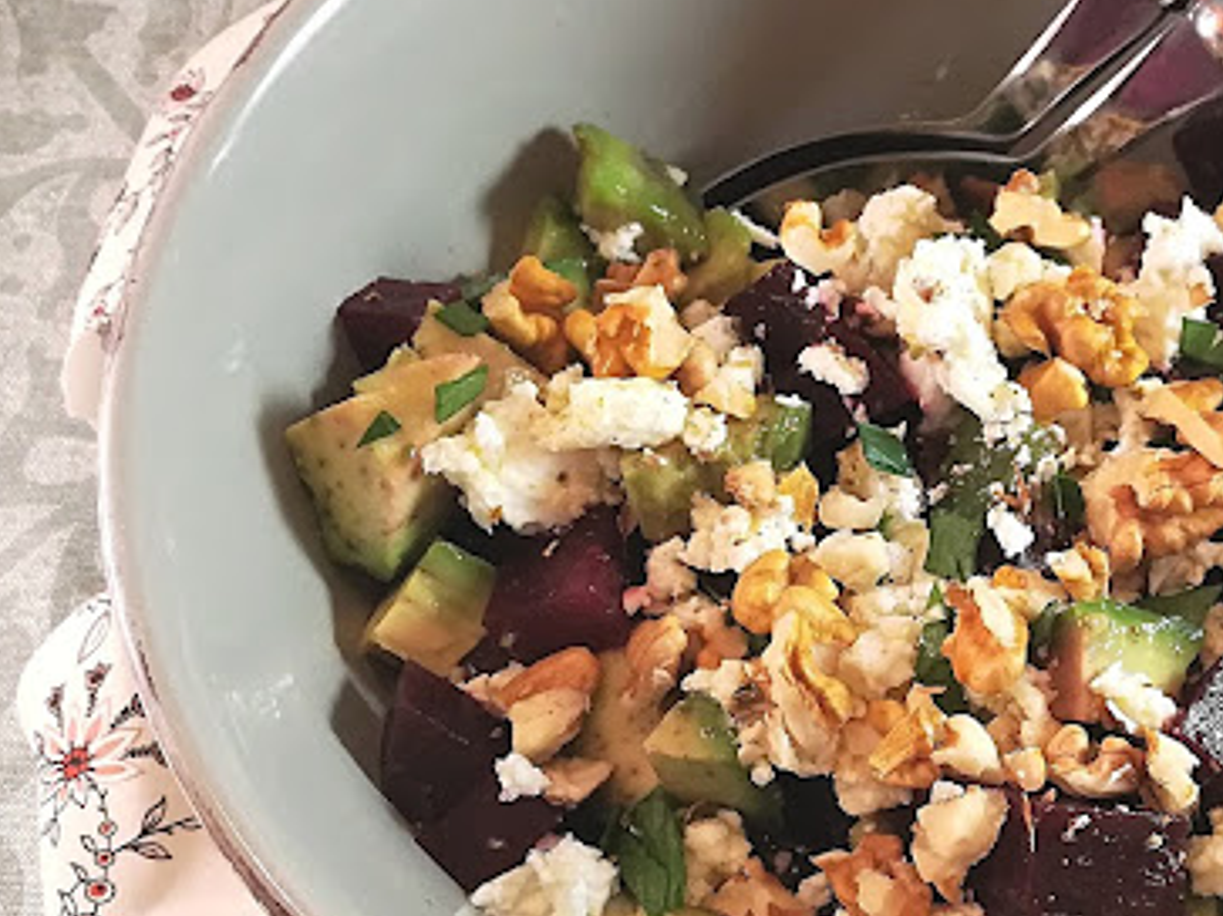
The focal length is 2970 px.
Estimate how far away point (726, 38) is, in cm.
44.2
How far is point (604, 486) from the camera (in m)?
0.401
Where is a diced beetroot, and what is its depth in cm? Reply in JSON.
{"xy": [1086, 907], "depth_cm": 36.1}
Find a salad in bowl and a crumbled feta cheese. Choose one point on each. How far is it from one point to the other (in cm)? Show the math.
Salad in bowl: at (985, 607), depth ≈ 37.4 cm
Crumbled feta cheese: at (955, 331), depth ≈ 40.0 cm
Gap across the image ≈ 3.7 cm
Depth gap = 40.0 - 37.4 = 2.6 cm
Total distance = √(gap across the image² + depth gap²) = √(3.7² + 2.6²) = 4.5 cm
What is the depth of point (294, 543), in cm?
39.4
